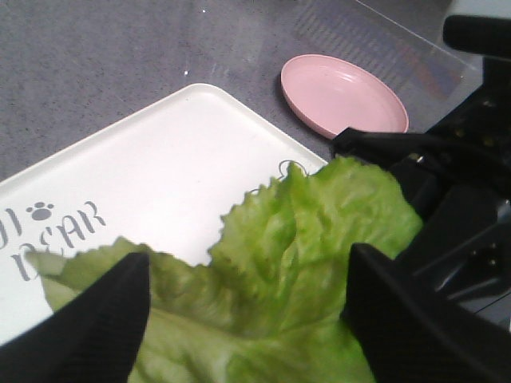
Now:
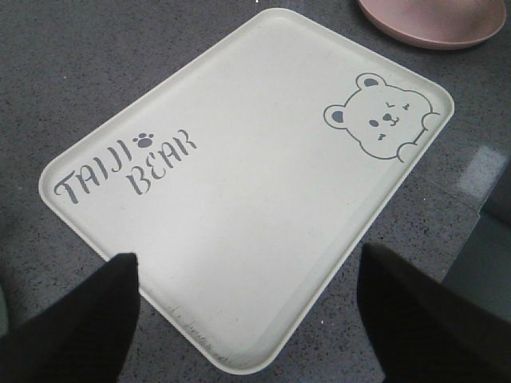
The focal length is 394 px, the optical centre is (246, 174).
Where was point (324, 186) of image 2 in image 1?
hidden
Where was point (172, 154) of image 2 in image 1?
[75, 231]
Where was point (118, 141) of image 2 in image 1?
[7, 210]
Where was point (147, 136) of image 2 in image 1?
[45, 206]
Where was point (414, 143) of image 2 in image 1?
hidden
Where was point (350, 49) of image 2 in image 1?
[274, 135]
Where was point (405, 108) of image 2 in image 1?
hidden
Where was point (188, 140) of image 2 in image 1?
[95, 215]
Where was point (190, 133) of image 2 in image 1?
[99, 207]
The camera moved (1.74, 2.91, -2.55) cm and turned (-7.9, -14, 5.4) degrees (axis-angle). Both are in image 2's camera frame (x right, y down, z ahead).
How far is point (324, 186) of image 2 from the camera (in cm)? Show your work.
Same point in image 1: hidden, so can't triangulate
Depth ≈ 38.2 cm
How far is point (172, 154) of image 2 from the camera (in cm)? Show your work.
Same point in image 1: (75, 231)
Lens distortion: small
Without the rotation = (75, 231) rotated by (7.9, 14, -5.4) degrees = (185, 184)
Shift in y = 184 - 154 = 30 px
Pixels from centre = 184 - 174 = 10 px
Depth = (focal length * move down - pixels from centre * move ahead) / shift = (394 * 2.91 - 10 * (-2.55)) / 30 = (1146.54 - (-25.5)) / 30 = 1172.04 / 30 = 39.1 cm
